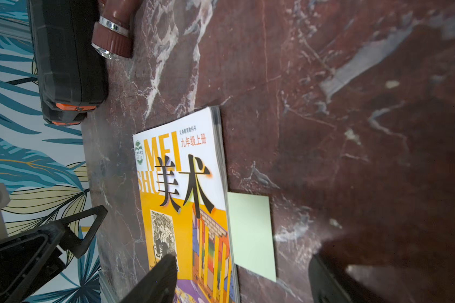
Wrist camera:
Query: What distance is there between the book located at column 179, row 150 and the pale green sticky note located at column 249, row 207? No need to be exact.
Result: About 9 cm.
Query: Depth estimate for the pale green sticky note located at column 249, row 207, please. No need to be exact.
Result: Close to 12 cm.
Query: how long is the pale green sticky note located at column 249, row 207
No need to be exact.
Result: Probably 5 cm.
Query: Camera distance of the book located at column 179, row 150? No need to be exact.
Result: The book located at column 179, row 150 sits about 18 cm away.
